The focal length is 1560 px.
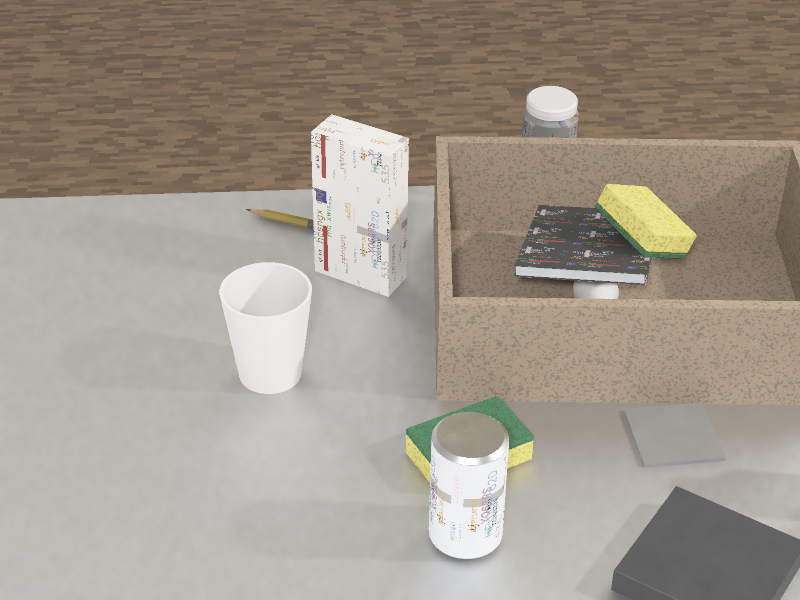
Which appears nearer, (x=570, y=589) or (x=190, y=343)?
(x=570, y=589)

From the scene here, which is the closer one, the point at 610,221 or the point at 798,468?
the point at 798,468

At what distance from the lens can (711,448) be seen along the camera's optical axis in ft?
4.87

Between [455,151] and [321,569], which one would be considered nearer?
[321,569]

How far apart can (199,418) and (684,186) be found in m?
0.60

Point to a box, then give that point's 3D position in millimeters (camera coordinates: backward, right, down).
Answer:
(360, 204), at (-1619, -41, -99)

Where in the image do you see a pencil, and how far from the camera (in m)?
[284,218], 1.774 m

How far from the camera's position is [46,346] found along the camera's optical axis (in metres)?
1.60

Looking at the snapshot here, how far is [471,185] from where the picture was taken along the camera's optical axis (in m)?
1.73

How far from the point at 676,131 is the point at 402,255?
2.06 metres

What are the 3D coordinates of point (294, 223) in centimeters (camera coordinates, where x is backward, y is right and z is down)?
(-177.1, -12.0, -8.7)

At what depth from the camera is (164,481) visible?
1.45 meters

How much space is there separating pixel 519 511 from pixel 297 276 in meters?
0.32

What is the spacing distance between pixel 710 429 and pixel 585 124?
2182mm

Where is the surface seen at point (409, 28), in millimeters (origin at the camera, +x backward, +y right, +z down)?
(-3980, 24, -693)

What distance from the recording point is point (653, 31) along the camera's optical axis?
13.059 feet

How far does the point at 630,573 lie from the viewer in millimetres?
1330

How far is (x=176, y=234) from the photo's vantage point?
176.0 centimetres

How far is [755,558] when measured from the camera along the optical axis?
1.34 metres
